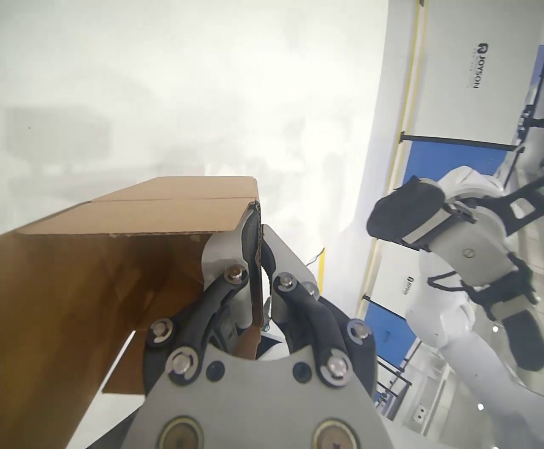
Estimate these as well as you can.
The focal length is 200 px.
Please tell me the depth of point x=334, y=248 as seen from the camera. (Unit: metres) Roughly 2.210 m
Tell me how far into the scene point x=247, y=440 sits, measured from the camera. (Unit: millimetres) Roughly 45 mm
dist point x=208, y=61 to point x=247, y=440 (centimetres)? Roughly 27.4 cm
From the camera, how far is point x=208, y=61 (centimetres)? Roughly 20.0 cm
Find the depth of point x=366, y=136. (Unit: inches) Roughly 20.3 in
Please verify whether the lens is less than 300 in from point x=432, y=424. Yes
